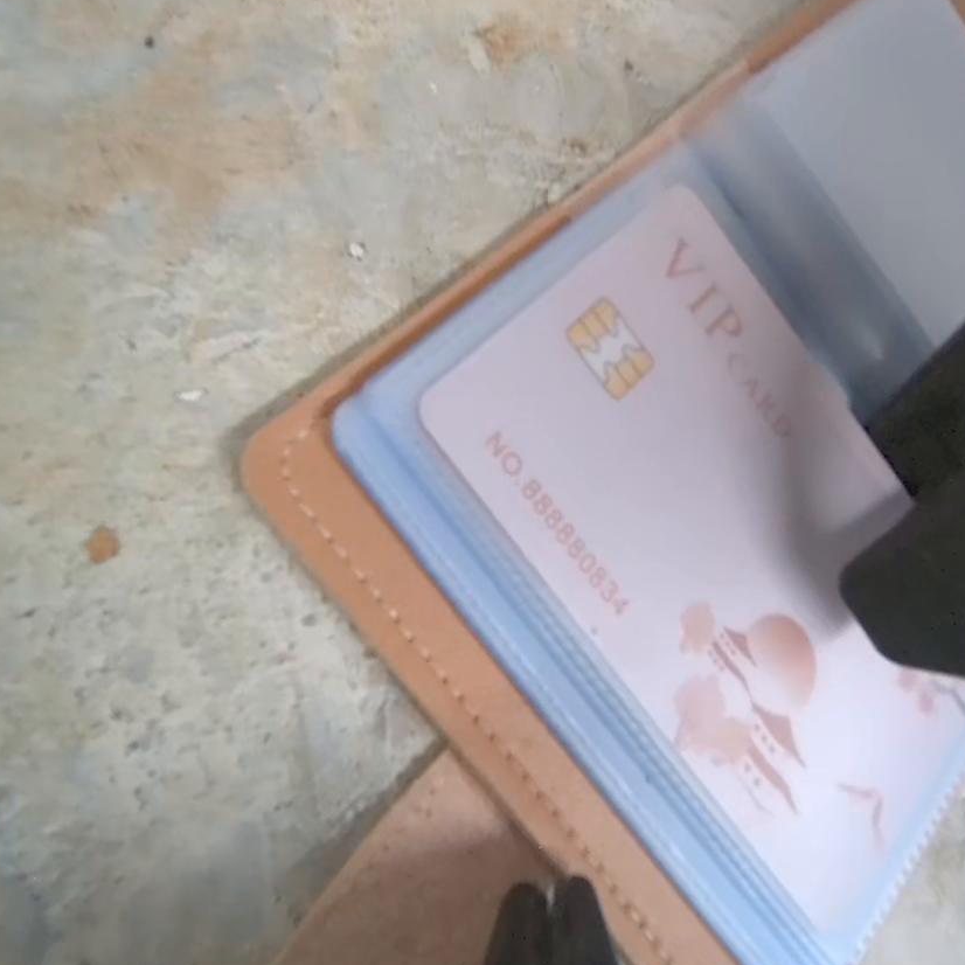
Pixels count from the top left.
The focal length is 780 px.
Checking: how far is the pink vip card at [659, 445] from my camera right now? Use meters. Maybe 0.107 meters.
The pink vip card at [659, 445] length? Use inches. That's around 3.5 inches.
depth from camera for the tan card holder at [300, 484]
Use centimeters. That's 9.2 centimeters.
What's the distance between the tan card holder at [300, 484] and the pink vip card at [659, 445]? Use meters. I'd say 0.047 meters.
